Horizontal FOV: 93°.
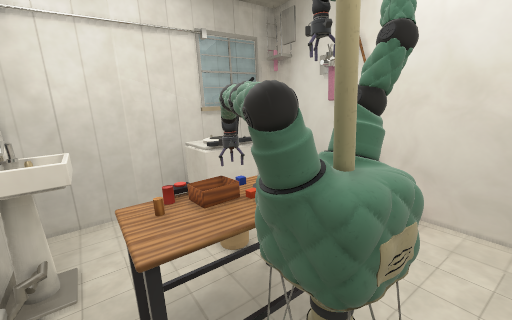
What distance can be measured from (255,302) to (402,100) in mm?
2247

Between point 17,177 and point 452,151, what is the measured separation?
3.132 m

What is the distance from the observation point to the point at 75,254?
85.31 inches

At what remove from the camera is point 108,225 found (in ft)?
8.850

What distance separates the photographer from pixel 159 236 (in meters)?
0.959

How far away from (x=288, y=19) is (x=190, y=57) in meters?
1.480

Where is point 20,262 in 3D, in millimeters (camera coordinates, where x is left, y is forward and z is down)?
(1462, 1523, 636)

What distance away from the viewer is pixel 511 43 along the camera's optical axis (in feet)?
5.794

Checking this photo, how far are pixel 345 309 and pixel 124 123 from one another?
2.855m

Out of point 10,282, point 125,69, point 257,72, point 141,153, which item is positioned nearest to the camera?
point 10,282

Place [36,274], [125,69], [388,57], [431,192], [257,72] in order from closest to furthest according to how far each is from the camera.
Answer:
[388,57], [36,274], [431,192], [125,69], [257,72]

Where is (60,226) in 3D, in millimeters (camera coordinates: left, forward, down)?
(2011, 2524, 684)

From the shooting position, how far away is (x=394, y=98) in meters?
2.473

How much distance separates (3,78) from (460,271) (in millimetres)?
3945

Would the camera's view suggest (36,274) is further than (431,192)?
No

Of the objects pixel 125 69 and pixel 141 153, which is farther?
pixel 141 153

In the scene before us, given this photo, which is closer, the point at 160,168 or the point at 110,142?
the point at 110,142

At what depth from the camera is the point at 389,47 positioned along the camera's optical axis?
0.656 meters

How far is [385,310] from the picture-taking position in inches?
56.29

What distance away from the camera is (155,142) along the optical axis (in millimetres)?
2945

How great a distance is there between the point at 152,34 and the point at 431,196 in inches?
132.59

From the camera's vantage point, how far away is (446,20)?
2041 mm

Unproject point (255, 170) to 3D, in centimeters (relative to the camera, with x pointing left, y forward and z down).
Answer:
(0.5, 265.1, 11.3)
